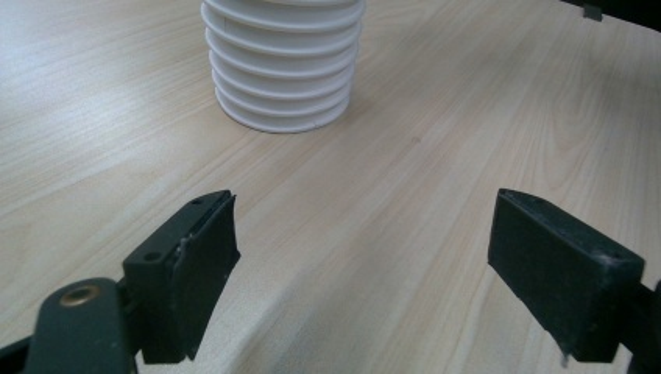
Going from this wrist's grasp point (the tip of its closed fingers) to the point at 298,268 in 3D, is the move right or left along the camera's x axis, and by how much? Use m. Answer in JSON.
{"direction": "left", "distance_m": 0.023}

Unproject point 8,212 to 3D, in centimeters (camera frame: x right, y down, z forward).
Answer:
(-13.9, 1.1, 14.5)

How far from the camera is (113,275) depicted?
132mm

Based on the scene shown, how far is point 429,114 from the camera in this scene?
0.752 feet

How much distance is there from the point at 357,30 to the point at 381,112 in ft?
0.19

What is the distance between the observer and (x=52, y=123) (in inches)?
7.15

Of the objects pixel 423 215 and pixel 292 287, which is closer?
pixel 292 287

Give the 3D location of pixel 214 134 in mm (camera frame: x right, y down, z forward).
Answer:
(-66, -30, 191)

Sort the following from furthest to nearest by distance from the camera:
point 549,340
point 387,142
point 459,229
point 387,142, point 459,229, point 549,340

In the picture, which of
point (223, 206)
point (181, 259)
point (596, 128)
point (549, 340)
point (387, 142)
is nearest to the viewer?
point (181, 259)

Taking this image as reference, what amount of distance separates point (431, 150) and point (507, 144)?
55 mm

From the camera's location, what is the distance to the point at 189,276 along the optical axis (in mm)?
71

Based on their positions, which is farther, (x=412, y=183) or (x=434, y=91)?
(x=434, y=91)

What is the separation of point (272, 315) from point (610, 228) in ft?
0.60

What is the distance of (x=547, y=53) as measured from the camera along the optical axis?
317mm

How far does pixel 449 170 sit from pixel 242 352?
0.469 feet

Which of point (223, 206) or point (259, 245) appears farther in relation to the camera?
point (259, 245)

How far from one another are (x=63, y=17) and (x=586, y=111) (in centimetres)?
40.6

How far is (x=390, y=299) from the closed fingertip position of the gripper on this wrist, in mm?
49

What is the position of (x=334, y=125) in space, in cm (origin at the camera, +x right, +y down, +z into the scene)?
(0.2, -3.8, 21.0)

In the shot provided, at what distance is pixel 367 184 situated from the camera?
18.0 cm

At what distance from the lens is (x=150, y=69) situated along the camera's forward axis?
0.739 feet

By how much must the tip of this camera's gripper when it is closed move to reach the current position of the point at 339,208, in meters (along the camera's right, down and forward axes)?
(-0.005, 0.003, 0.054)

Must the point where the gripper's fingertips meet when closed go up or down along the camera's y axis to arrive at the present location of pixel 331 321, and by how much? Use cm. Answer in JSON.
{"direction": "down", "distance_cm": 4.5}

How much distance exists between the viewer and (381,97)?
0.772 ft

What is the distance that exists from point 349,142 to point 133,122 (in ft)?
0.41

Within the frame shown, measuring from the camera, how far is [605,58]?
32.6 centimetres
